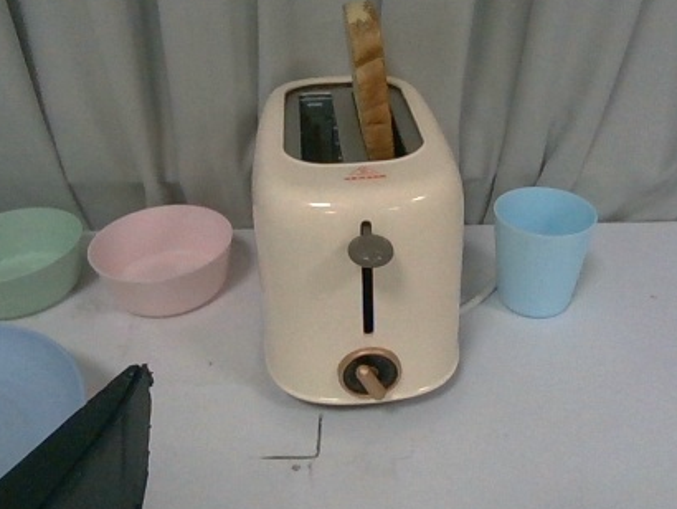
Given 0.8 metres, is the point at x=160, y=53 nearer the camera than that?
yes
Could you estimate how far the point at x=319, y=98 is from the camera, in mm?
502 millimetres
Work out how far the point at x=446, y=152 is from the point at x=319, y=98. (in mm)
136 millimetres
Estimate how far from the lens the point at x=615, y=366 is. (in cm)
47.2 centimetres
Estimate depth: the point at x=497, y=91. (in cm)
54.5 centimetres
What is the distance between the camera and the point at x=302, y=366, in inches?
16.1 inches
